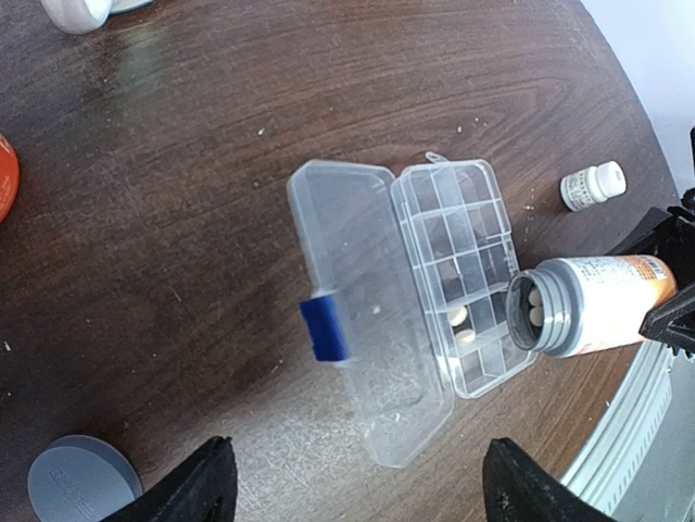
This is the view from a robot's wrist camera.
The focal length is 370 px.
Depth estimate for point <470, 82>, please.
roughly 23.7 centimeters
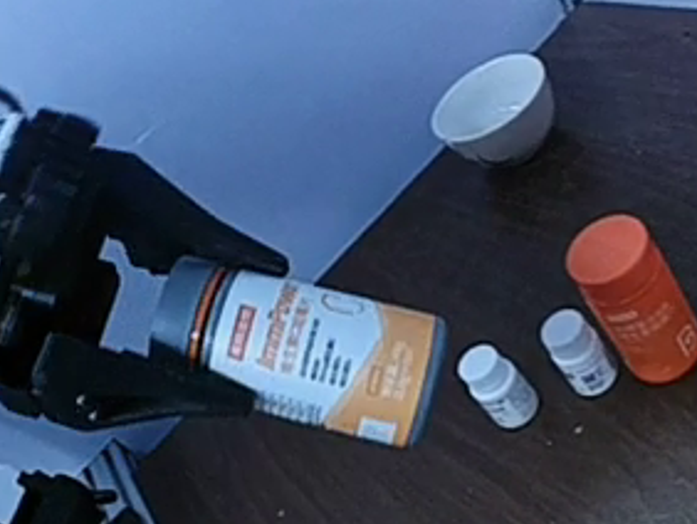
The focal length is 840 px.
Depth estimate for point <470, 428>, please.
roughly 58.3 centimeters
